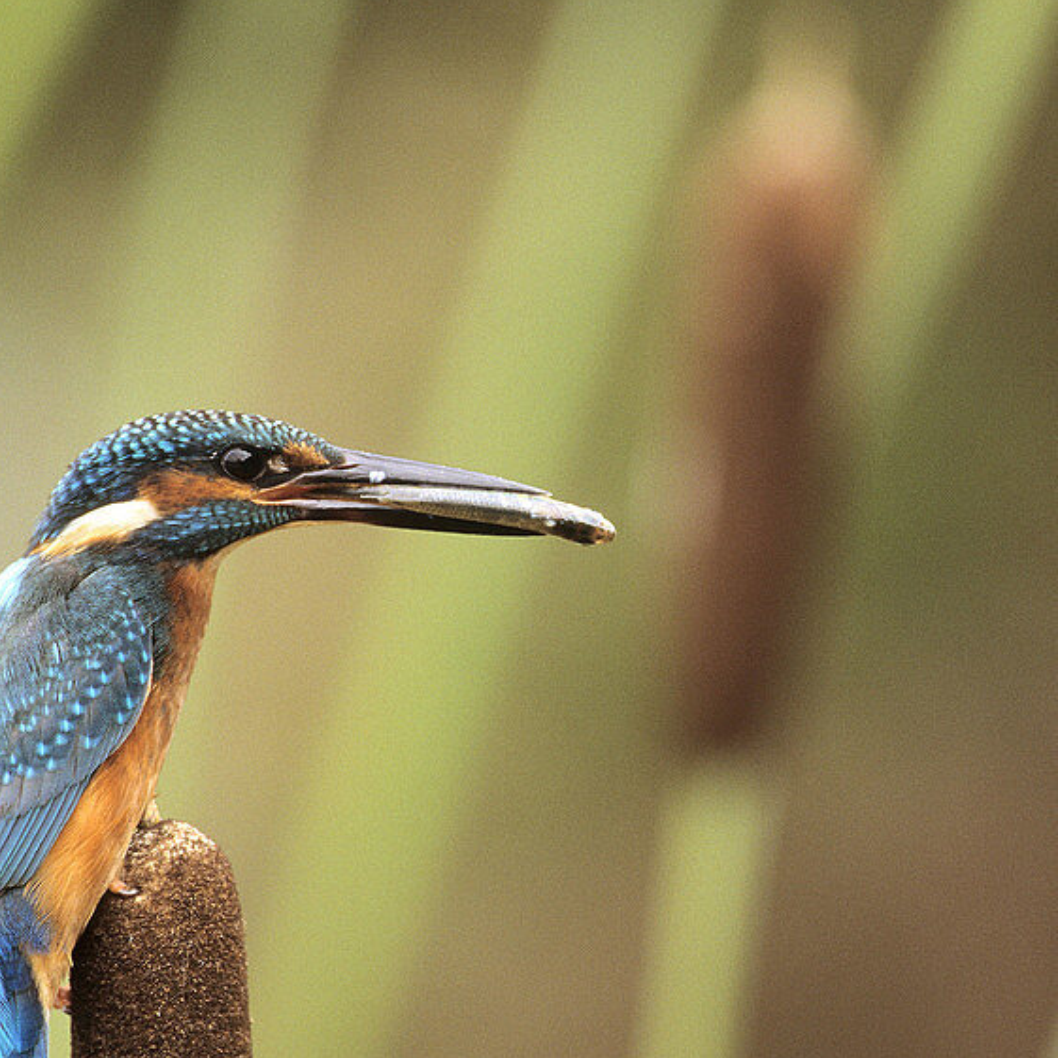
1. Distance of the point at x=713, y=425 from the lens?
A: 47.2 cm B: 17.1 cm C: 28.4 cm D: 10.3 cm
A
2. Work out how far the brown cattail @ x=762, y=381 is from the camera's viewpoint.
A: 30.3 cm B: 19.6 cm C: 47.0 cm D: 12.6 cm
C
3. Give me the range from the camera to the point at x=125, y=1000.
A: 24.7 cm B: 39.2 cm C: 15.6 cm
B
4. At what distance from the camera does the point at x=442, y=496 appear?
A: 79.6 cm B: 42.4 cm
B
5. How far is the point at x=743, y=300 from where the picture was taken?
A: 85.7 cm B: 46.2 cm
B
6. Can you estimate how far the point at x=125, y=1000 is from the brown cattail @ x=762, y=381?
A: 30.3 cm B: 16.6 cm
B
